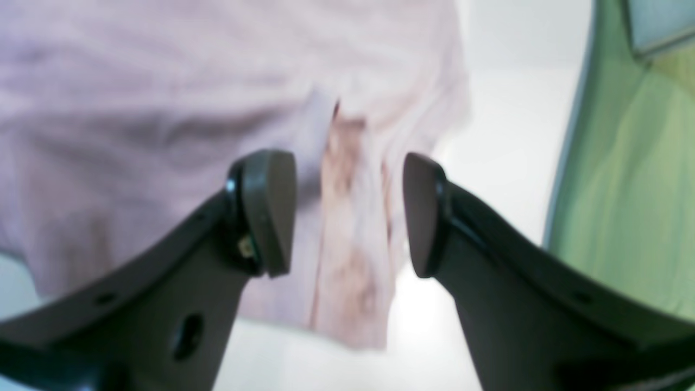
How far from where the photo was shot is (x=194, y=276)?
0.070 m

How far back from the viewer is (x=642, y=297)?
244 millimetres

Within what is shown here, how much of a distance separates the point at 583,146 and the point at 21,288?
372 mm

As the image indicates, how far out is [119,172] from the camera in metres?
0.160

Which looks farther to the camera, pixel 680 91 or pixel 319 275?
pixel 680 91

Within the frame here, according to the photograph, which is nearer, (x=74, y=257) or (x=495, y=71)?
(x=74, y=257)

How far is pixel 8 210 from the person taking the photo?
0.143 m

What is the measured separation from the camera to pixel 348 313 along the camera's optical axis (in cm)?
18.6

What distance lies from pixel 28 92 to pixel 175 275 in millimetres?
172

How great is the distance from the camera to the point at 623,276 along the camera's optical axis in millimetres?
240

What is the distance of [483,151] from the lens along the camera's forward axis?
21.8cm

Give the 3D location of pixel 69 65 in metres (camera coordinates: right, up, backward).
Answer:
(-0.150, 0.070, -0.158)

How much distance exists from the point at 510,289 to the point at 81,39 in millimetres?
229

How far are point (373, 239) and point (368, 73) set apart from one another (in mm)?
111

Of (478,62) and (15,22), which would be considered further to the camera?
(478,62)

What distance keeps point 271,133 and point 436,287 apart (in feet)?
0.486

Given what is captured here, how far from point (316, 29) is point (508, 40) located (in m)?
0.150

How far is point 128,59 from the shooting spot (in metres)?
0.165

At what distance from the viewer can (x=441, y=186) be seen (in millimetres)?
86

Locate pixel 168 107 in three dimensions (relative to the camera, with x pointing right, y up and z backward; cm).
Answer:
(-9.9, 4.9, -16.3)

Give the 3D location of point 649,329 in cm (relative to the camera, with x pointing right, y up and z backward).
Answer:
(4.6, -2.0, -4.5)
